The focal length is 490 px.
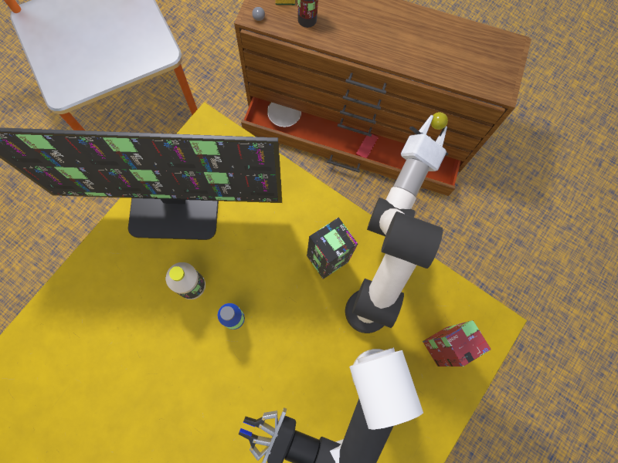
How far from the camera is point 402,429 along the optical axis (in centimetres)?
114.3

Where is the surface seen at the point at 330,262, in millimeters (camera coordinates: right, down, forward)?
(45, 66, 1047)

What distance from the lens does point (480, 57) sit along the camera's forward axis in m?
1.531

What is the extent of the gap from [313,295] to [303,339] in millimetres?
107

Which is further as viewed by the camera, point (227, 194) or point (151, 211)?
point (151, 211)

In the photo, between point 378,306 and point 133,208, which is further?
point 133,208

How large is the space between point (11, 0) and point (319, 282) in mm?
1306

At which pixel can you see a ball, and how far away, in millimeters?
(439, 120), 1143 millimeters

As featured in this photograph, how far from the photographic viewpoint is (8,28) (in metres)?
2.091

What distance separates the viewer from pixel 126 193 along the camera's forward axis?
1160 millimetres

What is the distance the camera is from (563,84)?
2103mm

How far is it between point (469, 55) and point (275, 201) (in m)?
0.820

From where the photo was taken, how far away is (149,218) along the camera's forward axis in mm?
1247

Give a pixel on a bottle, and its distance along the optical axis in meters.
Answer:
[185, 281], 1.081 meters

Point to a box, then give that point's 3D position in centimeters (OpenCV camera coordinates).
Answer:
(331,248), at (4.7, 3.5, 105.1)

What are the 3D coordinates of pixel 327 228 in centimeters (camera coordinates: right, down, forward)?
(4.1, -0.7, 106.3)

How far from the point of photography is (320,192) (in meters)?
1.290

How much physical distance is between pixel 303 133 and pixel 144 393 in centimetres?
119.2

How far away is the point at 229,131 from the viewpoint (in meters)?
1.328

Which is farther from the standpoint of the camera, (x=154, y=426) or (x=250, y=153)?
(x=154, y=426)
